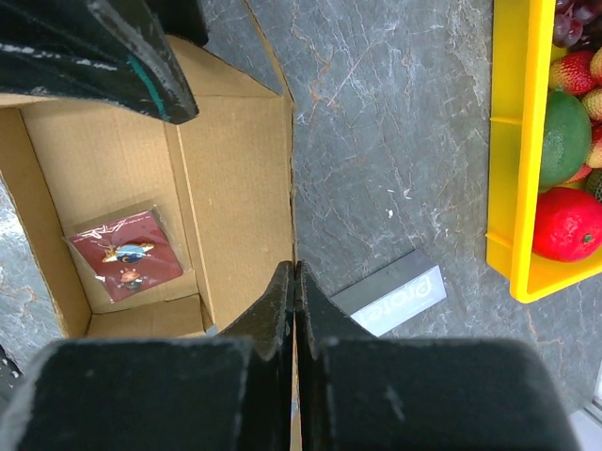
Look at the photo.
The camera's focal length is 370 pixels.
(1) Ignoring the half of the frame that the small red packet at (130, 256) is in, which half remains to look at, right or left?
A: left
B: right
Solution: B
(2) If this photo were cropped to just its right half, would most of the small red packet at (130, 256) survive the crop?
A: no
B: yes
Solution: A
